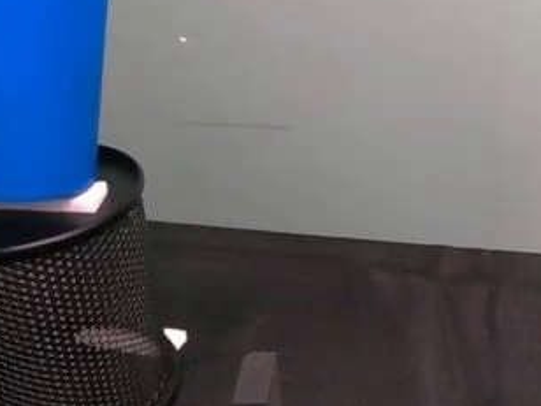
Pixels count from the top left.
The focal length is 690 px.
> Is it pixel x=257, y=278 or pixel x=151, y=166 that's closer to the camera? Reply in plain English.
Between pixel x=257, y=278 and pixel x=151, y=166, the lens is nearest to pixel x=257, y=278.
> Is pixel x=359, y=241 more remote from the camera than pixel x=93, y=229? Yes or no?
yes
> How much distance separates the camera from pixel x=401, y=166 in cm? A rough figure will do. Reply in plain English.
From the viewpoint of this photo, pixel x=401, y=166 is 72 centimeters away.
